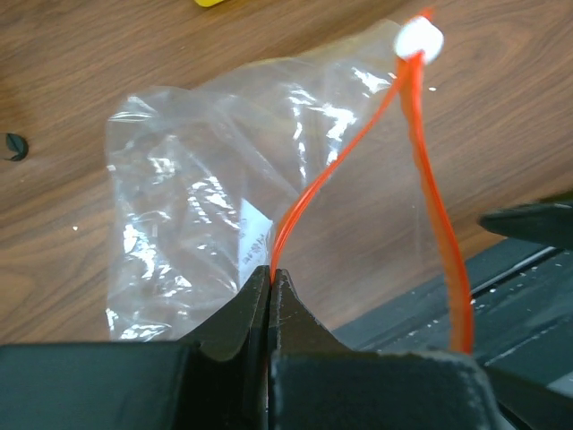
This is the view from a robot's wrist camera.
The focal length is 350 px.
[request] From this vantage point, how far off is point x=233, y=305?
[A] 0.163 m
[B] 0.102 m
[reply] B
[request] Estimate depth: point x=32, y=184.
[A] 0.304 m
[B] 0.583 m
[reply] A
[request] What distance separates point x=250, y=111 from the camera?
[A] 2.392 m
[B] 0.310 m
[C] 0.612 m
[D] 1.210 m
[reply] B
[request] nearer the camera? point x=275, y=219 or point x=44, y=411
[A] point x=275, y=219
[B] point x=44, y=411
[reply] B
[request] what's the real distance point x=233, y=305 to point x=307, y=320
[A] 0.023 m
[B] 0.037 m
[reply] A
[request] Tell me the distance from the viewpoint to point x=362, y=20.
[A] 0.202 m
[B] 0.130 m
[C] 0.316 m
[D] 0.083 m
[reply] C
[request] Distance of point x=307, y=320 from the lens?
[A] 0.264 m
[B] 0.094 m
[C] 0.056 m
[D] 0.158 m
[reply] B
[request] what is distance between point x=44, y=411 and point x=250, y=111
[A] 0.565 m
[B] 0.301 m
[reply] B
